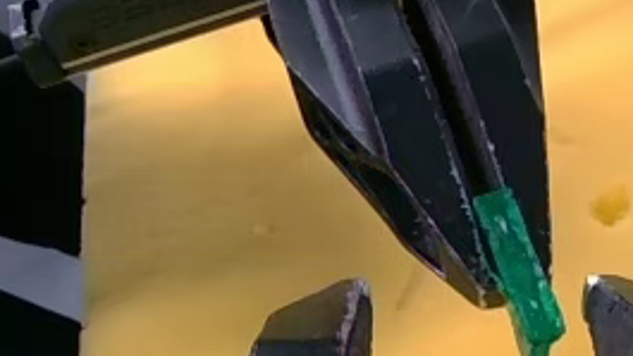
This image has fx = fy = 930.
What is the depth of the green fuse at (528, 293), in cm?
10.1
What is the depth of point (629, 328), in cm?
9.5
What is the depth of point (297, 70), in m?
0.123
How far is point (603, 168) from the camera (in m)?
0.265
